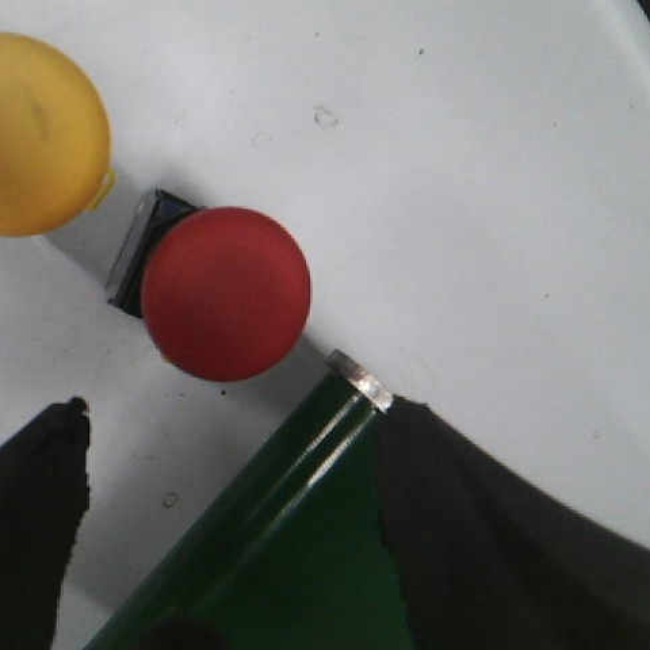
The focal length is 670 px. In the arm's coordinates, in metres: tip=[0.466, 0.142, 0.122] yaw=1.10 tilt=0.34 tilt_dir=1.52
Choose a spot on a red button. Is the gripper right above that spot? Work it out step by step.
Red button: at (226, 276)
Spot straight below the gripper: (125, 324)
Offset right in the image ≈ 0.008 m
Offset up in the image ≈ 0.030 m
Image right, in the arm's axes = (cos(yaw), sin(yaw)) = (cos(1.10), sin(1.10)) = (0.454, 0.891)
Image up, in the arm's axes = (-sin(yaw), cos(yaw)) = (-0.891, 0.454)
Move = offset right * image right + offset up * image up = 0.008 * (0.454, 0.891) + 0.030 * (-0.891, 0.454) = (-0.023, 0.021) m
New position = tip + move = (0.466, 0.142) + (-0.023, 0.021) = (0.443, 0.163) m
Length of the move = sqrt((-0.023)^2 + 0.021^2) = 0.031 m
Lined up (within 0.02 m)? 0.031 >= 0.02, so no
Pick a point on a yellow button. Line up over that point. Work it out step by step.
Yellow button: at (7, 134)
Spot straight below the gripper: (125, 324)
Offset right in the image ≈ -0.035 m
Offset up in the image ≈ 0.057 m
Image right, in the arm's axes = (cos(yaw), sin(yaw)) = (cos(1.10), sin(1.10)) = (0.454, 0.891)
Image up, in the arm's axes = (-sin(yaw), cos(yaw)) = (-0.891, 0.454)
Move = offset right * image right + offset up * image up = -0.035 * (0.454, 0.891) + 0.057 * (-0.891, 0.454) = (-0.067, -0.005) m
New position = tip + move = (0.466, 0.142) + (-0.067, -0.005) = (0.399, 0.137) m
Length of the move = sqrt((-0.067)^2 + (-0.005)^2) = 0.067 m
Lined up before moving (within 0.02 m)? 0.067 >= 0.02, so no
